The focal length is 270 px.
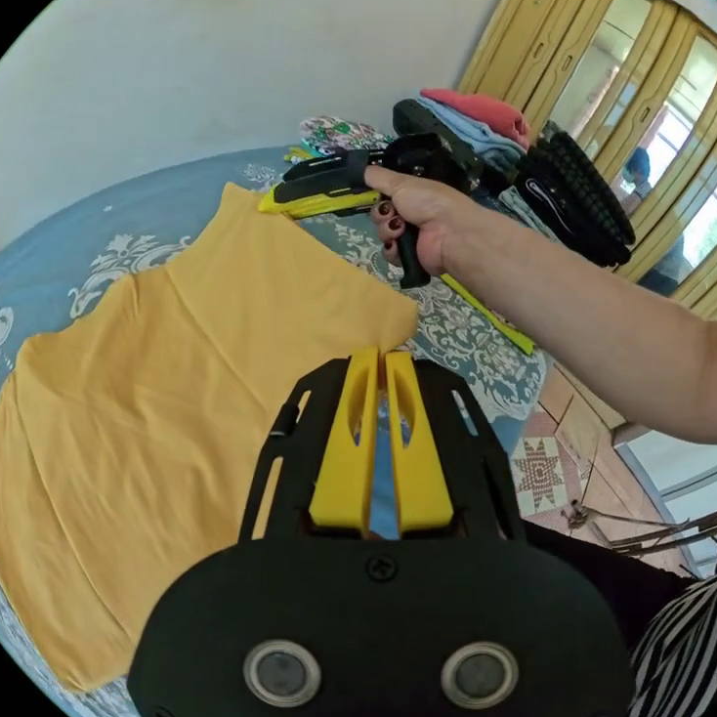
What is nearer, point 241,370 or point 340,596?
point 340,596

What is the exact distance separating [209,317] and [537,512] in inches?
49.66

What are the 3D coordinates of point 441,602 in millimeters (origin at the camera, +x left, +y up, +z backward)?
(-15, -48, -39)

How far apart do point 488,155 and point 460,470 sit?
0.970 meters

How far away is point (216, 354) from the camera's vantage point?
0.980 feet

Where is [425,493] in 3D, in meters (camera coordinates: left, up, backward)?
(-0.017, -0.036, -0.066)

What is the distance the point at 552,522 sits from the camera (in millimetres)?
846

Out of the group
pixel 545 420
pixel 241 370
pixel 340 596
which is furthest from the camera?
pixel 545 420

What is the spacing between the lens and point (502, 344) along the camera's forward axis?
17.65 inches

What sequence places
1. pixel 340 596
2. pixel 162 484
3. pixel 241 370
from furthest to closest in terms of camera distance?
1. pixel 241 370
2. pixel 162 484
3. pixel 340 596

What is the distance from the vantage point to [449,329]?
436 mm

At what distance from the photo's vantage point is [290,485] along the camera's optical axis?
2.73 inches

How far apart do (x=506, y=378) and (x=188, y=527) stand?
0.470m

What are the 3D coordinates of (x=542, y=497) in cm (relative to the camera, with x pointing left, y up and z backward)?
(-77.0, -59.5, -90.1)

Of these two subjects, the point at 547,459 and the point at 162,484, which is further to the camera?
the point at 547,459

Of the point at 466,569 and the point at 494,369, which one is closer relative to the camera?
the point at 466,569

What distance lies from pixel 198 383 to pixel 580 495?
158.0cm

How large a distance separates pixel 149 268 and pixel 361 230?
1.363 feet

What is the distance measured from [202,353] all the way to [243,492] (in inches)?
6.49

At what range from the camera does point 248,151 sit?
2.183 feet

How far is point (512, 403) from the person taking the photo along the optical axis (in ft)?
1.241

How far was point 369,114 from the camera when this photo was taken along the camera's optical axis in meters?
0.859

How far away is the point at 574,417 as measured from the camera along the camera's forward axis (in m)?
1.234
